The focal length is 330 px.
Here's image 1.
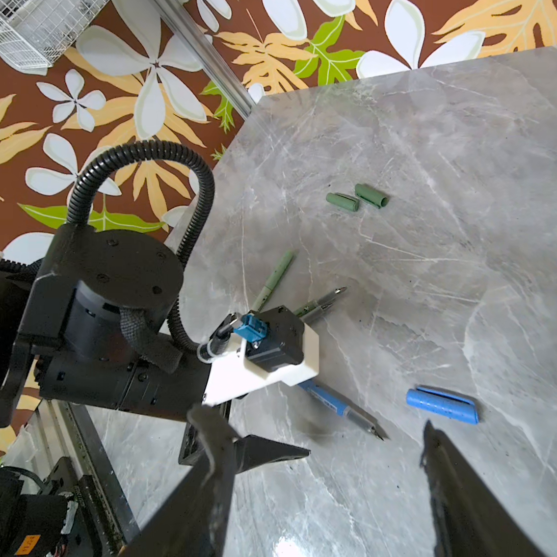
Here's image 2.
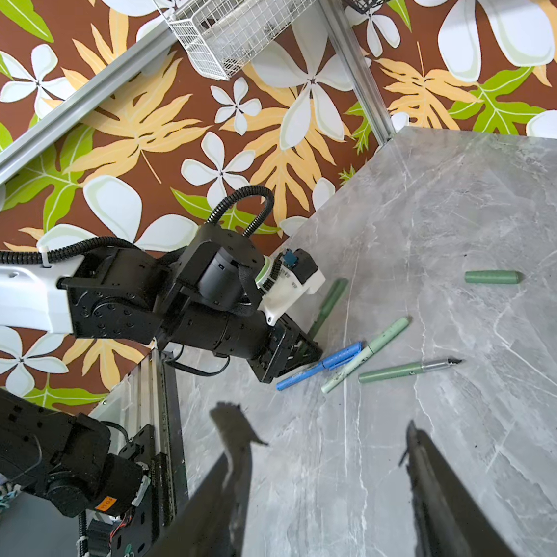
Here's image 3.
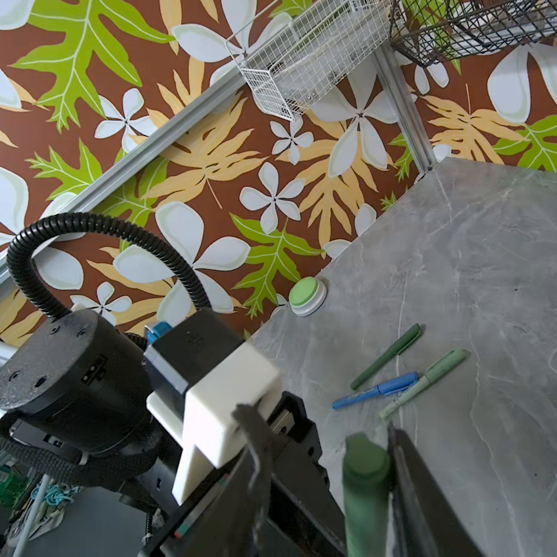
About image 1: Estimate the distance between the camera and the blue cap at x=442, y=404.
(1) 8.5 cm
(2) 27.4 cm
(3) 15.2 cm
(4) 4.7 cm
2
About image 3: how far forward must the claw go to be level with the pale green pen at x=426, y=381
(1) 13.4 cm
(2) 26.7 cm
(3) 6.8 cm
2
